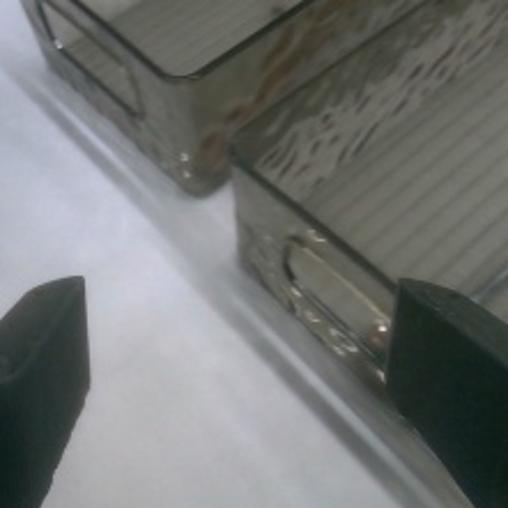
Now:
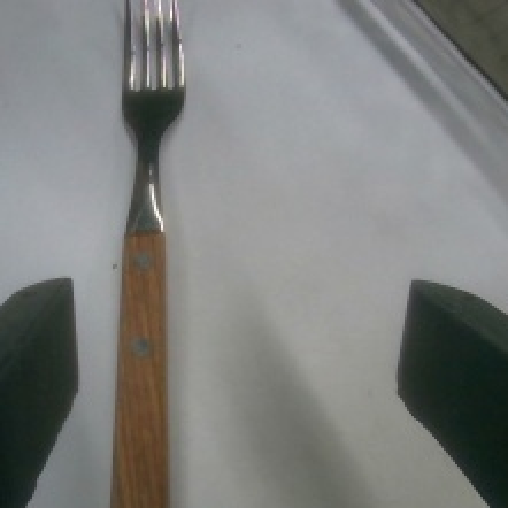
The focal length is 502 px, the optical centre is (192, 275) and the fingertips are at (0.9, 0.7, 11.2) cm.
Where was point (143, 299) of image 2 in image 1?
out of view
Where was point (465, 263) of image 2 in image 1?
[141, 285]
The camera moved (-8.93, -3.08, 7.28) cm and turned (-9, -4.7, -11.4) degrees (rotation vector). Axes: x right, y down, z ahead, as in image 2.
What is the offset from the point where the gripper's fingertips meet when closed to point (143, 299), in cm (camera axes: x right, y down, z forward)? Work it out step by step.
Same point in image 1: out of view, so can't triangulate
Depth by eye ≈ 15.2 cm
Right of the camera = (x − centre x) × depth / focal length = (143 − 192) × 15.2 / 502 = -1.5 cm
Down from the camera = (y − centre y) × depth / focal length = (299 − 275) × 15.2 / 502 = 0.7 cm
Offset = (right, down, depth) − fingertips = (-1.5, 0.7, 15.2) − (0.9, 0.7, 11.2) = (-2.4, 0.0, 4.0) cm
Would closing now pinch that exact spot? no
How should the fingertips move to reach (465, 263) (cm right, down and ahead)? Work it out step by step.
Same point in image 1: (141, 285)
Lens distortion: small
Corrected for the turn = (141, 285) rotated by (9, 4.7, 11.4) degrees = (189, 200)
Parallax in x = 189 − 465 = -276 px
Pixels from centre = 189 − 192 = -3 px
Depth = (focal length × move right − pixels from centre × move ahead) / parallax = (502 × (-8.93) − (-3) × 7.28) / (-276) = (-4482.86 − (-21.84)) / (-276) = -4461.02 / (-276) = 16.2 cm
Right of the camera = (x − centre x) × depth / focal length = (465 − 192) × 16.2 / 502 = 8.8 cm
Down from the camera = (y − centre y) × depth / focal length = (263 − 275) × 16.2 / 502 = -0.4 cm
Offset = (right, down, depth) − fingertips = (8.8, -0.4, 16.2) − (0.9, 0.7, 11.2) = (7.9, -1.1, 5.0) cm
Would closing now pinch that exact spot? no
